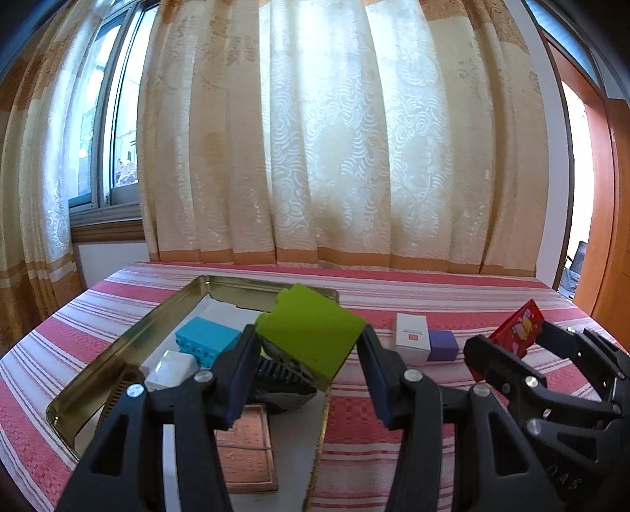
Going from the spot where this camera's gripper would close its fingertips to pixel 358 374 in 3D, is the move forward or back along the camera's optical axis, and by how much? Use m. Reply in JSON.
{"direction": "forward", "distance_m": 0.097}

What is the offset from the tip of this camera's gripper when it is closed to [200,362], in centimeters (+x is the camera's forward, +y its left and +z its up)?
(7.8, 10.6, -5.7)

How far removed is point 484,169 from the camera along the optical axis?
40.1 cm

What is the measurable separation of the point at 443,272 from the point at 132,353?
0.600m

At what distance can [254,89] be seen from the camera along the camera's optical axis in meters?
0.368

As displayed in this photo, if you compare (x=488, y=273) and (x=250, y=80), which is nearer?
(x=250, y=80)

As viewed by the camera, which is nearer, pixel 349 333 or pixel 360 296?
pixel 349 333

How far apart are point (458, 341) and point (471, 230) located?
0.326m

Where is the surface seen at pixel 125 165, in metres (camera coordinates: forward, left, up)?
(0.609, 0.650, 0.371)

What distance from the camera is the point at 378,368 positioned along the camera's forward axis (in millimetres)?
82

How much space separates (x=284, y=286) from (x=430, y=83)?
490 millimetres

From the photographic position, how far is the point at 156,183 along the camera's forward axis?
44.5cm

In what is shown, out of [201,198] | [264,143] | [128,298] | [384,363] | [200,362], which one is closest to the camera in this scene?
[384,363]

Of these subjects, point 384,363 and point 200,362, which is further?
point 200,362

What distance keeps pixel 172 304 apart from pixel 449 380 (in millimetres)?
330

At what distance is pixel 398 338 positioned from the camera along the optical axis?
245 millimetres

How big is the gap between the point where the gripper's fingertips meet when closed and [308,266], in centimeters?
38.5

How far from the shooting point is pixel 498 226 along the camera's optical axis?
0.442m

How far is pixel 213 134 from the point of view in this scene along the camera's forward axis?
0.410m

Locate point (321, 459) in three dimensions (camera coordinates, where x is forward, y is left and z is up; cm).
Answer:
(13.7, -1.0, -14.0)

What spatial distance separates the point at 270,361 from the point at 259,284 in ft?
0.501

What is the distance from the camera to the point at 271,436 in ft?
0.497

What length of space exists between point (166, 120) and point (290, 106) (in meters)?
0.278

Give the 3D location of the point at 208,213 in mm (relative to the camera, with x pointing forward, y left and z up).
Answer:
(474, 212, 120)

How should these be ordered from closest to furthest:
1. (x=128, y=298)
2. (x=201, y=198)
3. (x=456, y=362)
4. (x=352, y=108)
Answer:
(x=456, y=362) < (x=128, y=298) < (x=352, y=108) < (x=201, y=198)

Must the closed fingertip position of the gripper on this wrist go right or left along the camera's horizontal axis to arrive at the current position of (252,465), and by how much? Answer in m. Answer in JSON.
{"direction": "left", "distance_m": 0.034}

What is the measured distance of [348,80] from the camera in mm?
356
